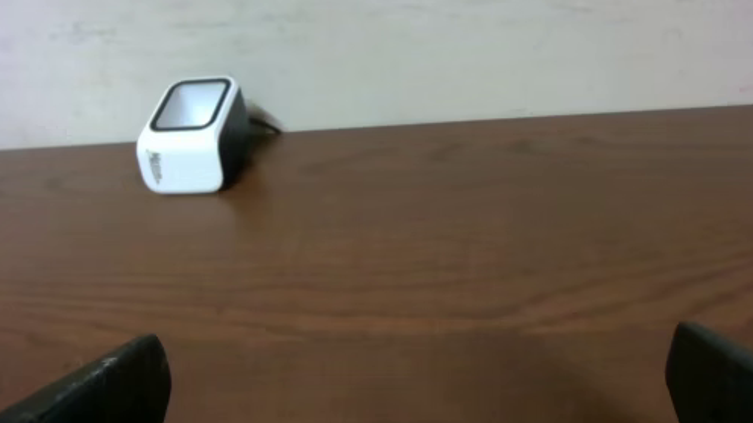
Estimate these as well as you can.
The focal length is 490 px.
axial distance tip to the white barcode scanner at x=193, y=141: 0.373 m.
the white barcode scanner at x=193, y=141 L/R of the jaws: Left.
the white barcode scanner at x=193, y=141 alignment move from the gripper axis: 0.206 m left, then 0.077 m down.
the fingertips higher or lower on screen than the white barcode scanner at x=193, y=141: Lower.
